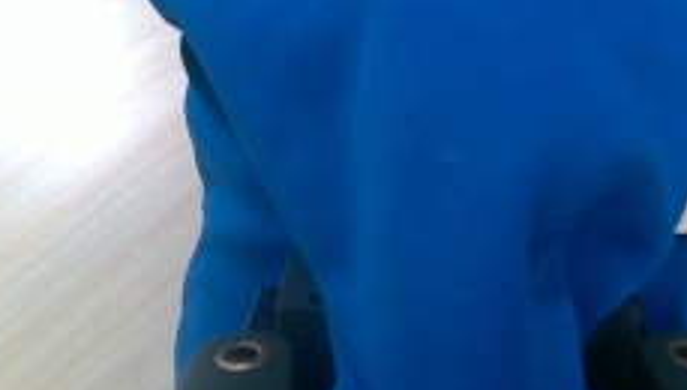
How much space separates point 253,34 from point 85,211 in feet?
0.566

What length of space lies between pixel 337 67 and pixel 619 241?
0.124ft

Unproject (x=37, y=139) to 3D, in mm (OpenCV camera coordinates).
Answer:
(-114, -21, 248)

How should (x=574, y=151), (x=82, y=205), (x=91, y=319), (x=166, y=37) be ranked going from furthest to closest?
(x=166, y=37)
(x=82, y=205)
(x=91, y=319)
(x=574, y=151)

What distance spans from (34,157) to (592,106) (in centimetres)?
22.3

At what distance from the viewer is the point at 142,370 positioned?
0.192 meters

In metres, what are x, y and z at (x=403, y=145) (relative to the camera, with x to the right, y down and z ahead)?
(0.006, -0.005, 0.069)

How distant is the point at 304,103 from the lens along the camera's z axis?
2.95 inches

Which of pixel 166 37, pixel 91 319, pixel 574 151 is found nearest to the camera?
pixel 574 151

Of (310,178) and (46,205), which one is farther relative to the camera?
(46,205)

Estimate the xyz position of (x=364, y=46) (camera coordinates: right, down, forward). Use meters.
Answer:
(0.002, -0.016, 0.072)

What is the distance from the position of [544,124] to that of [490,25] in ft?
0.040

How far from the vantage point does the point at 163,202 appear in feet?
0.747

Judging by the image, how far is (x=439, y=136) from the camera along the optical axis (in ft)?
0.224

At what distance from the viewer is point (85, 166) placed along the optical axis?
23.9cm

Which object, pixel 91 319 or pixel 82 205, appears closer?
pixel 91 319

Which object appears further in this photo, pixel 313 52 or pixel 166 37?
pixel 166 37

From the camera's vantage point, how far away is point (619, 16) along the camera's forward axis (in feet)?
0.237

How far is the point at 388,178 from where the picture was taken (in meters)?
0.070

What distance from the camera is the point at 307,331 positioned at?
0.272ft

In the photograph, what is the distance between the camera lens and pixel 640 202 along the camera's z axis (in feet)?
0.232

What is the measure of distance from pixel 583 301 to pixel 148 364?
150mm

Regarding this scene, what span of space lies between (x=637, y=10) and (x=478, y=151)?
0.026 meters
